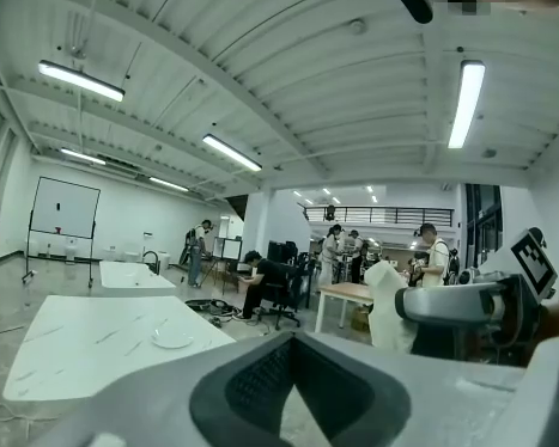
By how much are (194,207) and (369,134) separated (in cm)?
552.3

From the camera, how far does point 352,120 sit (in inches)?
84.98

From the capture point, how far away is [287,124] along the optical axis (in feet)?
8.279

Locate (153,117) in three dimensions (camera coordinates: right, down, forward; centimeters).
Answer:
(-209.9, -180.5, 250.7)

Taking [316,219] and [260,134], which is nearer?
[260,134]

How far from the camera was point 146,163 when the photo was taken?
13.496 feet

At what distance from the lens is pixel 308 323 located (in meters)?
2.661

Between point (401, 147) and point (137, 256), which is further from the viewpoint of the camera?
point (137, 256)

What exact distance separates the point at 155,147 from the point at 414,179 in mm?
5378

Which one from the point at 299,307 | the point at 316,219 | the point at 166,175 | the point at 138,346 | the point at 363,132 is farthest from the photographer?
the point at 316,219

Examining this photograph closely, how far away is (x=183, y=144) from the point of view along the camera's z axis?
3.282 metres

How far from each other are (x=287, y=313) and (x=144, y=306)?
95.74 inches

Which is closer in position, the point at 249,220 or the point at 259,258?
the point at 259,258

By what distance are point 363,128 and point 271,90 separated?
52.38 inches

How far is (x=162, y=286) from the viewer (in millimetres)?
1735

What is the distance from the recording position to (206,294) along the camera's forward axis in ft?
11.664

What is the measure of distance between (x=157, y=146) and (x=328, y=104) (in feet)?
11.923

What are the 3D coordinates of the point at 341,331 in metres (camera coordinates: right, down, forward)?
(0.953, 1.665, 2.386)

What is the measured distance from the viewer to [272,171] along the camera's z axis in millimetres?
4306

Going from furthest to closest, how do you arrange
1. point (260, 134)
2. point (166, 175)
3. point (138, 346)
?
point (166, 175), point (260, 134), point (138, 346)

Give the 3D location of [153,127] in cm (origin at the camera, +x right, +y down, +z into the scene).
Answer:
(-228.3, -178.8, 277.3)

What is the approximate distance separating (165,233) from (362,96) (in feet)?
20.241

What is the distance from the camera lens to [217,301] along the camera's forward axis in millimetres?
2801
